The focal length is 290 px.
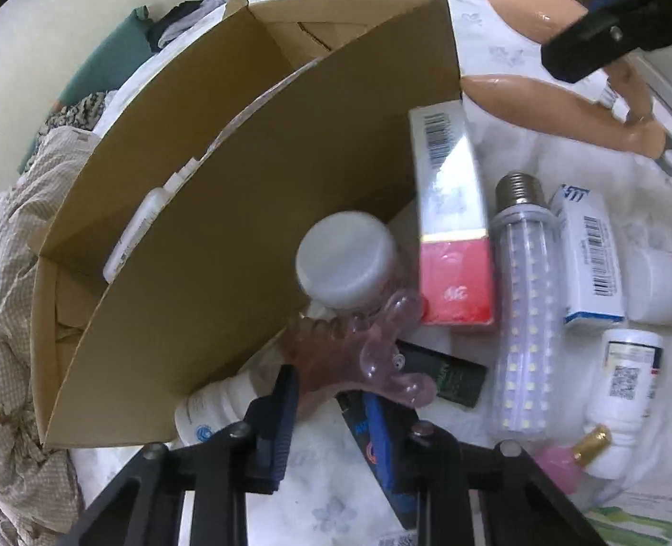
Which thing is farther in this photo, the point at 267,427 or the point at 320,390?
the point at 320,390

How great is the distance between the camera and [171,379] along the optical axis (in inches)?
4.72

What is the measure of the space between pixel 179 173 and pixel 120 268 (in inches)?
7.05

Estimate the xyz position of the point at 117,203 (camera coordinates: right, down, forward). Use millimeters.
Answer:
(-188, -65, 198)

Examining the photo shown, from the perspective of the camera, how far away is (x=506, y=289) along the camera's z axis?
0.105m

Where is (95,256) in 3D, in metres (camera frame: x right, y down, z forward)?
(-0.223, -0.021, 0.206)

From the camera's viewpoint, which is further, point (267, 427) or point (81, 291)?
point (81, 291)

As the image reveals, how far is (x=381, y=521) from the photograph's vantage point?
101 mm

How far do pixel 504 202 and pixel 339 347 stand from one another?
0.095m

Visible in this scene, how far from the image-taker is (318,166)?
9.9cm

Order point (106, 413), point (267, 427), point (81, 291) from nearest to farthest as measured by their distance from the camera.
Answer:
point (267, 427), point (106, 413), point (81, 291)

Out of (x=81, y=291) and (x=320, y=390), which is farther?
(x=81, y=291)

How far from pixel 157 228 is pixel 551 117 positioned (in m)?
0.149

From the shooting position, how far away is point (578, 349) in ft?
0.320

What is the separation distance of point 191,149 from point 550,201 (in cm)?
26.6

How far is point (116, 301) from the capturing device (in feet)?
0.245

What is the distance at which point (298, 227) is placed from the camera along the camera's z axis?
113 millimetres

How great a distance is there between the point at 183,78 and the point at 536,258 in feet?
0.854

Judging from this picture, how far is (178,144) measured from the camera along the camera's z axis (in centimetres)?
20.7

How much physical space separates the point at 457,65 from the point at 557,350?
0.130 meters

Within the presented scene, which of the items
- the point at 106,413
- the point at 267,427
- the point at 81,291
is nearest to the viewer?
the point at 267,427

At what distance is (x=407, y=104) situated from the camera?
0.104 metres

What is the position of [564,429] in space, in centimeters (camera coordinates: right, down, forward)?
(10.2, 6.6, 8.7)
